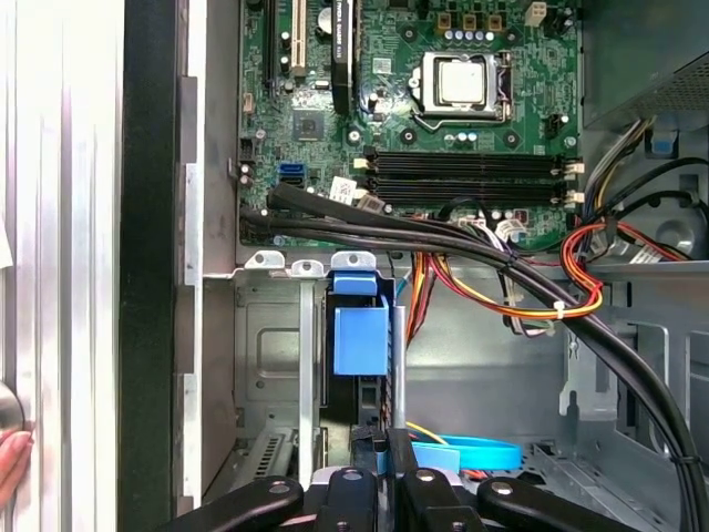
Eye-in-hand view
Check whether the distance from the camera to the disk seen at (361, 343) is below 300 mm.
yes
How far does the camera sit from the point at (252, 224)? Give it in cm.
It's about 28.3 cm away.
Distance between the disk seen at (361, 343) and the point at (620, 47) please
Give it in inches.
roughly 10.7 in
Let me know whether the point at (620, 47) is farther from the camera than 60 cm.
no
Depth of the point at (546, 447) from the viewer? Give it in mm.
It's about 324 mm away.
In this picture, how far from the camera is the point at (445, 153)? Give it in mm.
309 mm.
